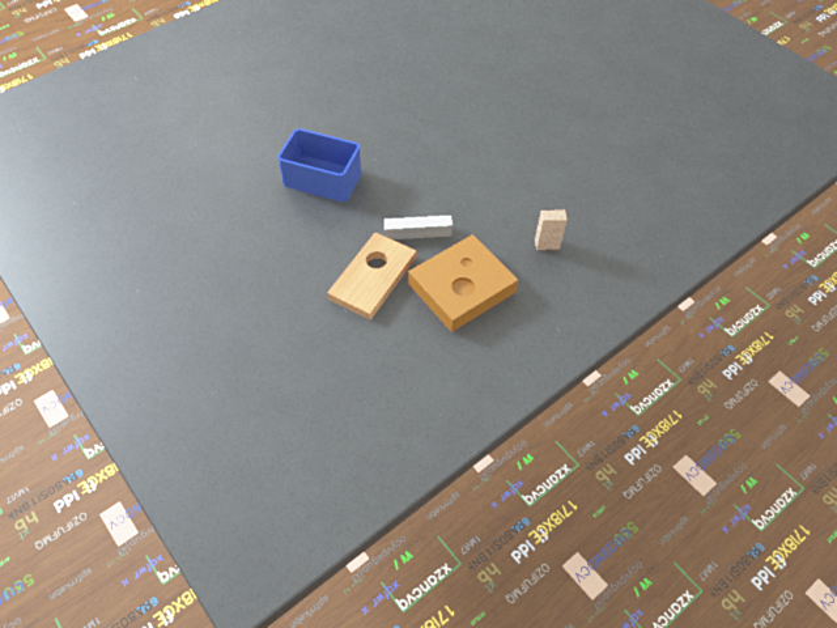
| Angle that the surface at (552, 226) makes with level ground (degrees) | 89 degrees |
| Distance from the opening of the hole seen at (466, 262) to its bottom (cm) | 0.4 centimetres |
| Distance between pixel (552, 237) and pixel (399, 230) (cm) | 19.4 centimetres |
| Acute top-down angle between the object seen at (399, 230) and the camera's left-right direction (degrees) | 5 degrees |
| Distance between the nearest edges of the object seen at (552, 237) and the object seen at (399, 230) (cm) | 10.9 centimetres |
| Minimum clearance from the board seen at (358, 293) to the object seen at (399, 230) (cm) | 0.5 centimetres |
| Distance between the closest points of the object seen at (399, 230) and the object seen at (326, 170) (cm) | 7.4 centimetres |
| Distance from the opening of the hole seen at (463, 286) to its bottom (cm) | 0.6 centimetres |
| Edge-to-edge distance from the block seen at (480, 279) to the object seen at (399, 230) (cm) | 3.0 centimetres |
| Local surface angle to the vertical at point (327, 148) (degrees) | 0 degrees |
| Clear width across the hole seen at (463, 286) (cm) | 2.8 centimetres |
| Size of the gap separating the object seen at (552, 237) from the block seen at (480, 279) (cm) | 6.5 centimetres |
